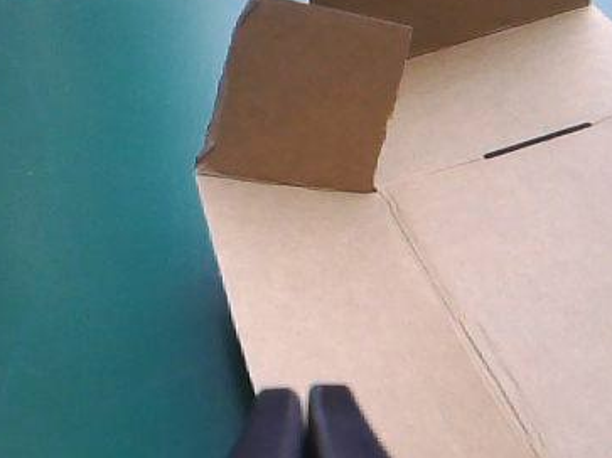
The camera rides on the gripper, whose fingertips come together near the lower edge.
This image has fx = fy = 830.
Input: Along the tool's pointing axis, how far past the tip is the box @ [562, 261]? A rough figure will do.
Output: 24 cm
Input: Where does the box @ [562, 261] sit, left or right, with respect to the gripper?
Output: right
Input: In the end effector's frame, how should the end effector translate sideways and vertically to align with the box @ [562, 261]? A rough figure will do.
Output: right: 12 cm, down: 7 cm
